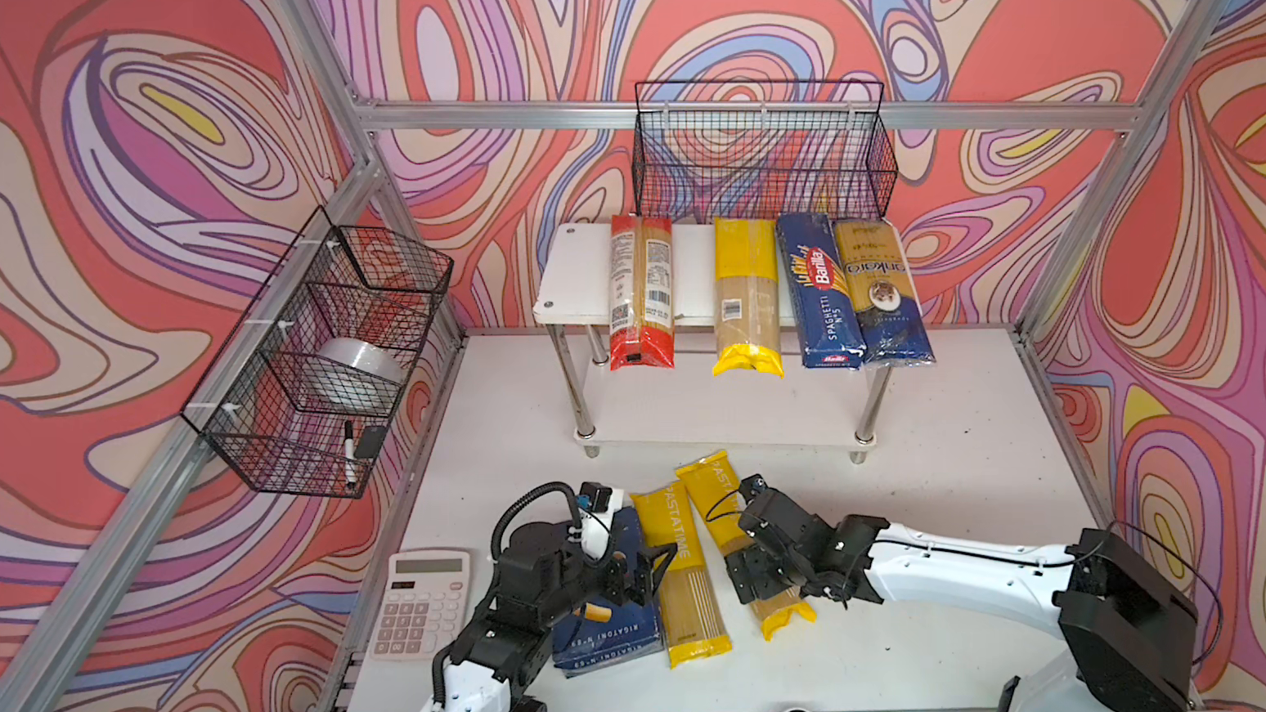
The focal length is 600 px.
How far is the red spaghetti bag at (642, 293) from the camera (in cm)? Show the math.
Real size ~ 8.7 cm
Edge pixels: (608, 293), (677, 293)
Apparent size = 677 - 608 = 69 px
Distance from the camera = focal length * real size / apparent size = 600 * 8.7 / 69 = 75.7 cm
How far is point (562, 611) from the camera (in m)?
0.68
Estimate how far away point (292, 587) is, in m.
0.79
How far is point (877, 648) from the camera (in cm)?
84.1
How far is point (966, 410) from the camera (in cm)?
112.0
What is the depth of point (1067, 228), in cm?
110.2
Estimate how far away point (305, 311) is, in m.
0.77
